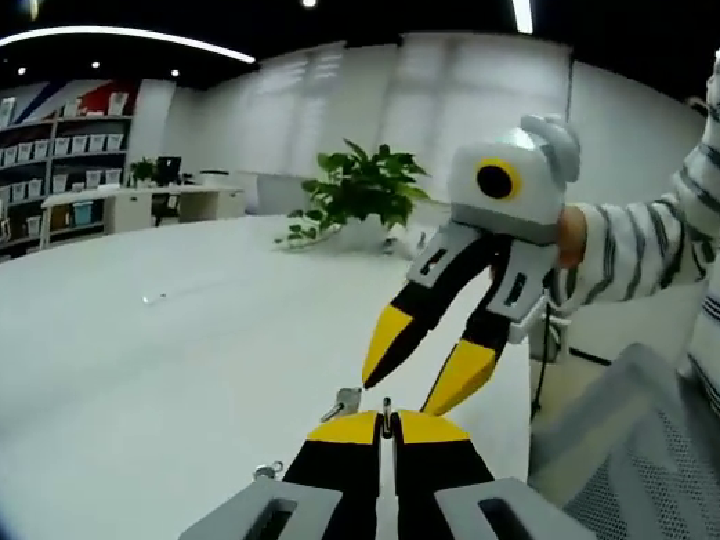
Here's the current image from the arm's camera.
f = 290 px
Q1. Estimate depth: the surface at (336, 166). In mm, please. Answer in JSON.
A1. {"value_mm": 932}

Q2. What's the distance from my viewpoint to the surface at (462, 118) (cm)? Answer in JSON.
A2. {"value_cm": 225.1}

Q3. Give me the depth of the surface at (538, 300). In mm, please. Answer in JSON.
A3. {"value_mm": 145}

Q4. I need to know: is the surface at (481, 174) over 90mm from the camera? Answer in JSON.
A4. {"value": true}

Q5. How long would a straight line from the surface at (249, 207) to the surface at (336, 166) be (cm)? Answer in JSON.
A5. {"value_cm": 316.5}

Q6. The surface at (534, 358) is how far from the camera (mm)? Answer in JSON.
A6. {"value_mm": 1038}

